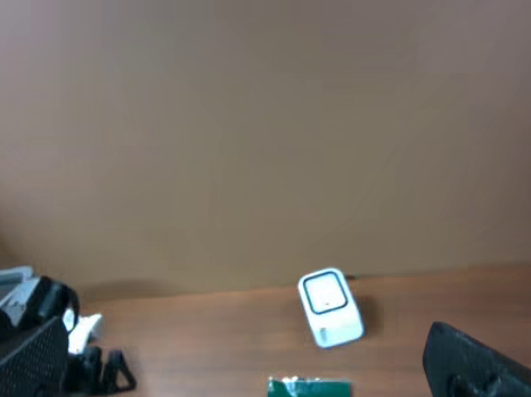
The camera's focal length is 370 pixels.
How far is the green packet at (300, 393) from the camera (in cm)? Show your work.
True size ≈ 13.7 cm
Edges: (268, 393), (350, 393)
Size in the image = 350 - 268 = 82 px
Distance = focal length × true size / size in the image = 370 × 13.7 / 82 = 61.8 cm
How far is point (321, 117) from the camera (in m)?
0.64
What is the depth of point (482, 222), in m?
0.68
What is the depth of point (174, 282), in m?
0.96
